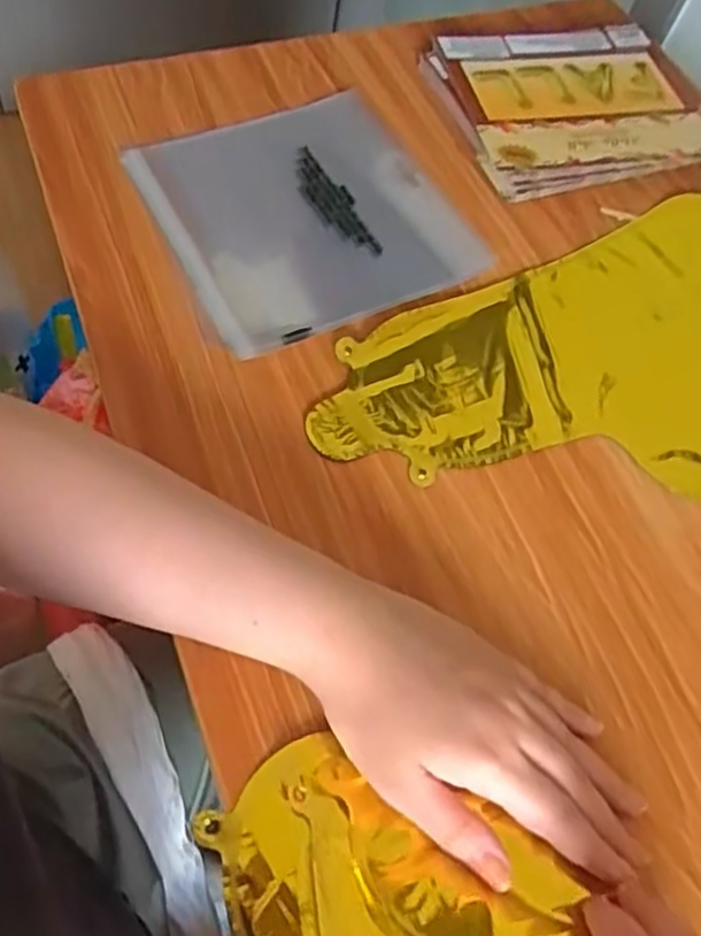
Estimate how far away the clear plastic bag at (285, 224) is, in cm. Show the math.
Edges: (123, 153), (492, 261)
True size ≈ 27.0 cm
Apparent size = sqrt((492 - 123)^2 + (261 - 153)^2) = 384 px
Focal length ≈ 770 px
Depth = focal length * true size / apparent size = 770 * 27.0 / 384 = 54.1 cm
